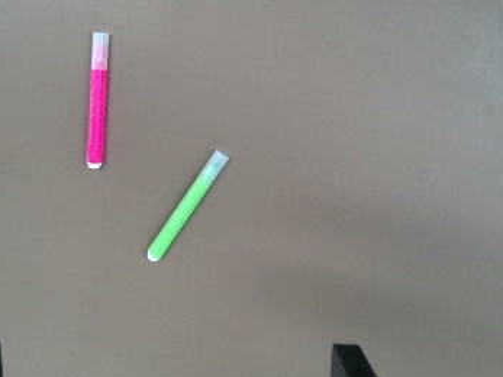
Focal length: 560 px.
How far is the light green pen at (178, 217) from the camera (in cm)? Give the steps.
True span ≈ 13.2 cm
Opposite edges: (150, 260), (223, 154)
Span in pixels = √((223 − 150)² + (260 − 154)²) = 129 px
Depth = focal length × true span / span in pixels = 560 × 13.2 / 129 = 57.3 cm
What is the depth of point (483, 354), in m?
0.589
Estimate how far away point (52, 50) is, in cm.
54.3
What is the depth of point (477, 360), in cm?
59.1
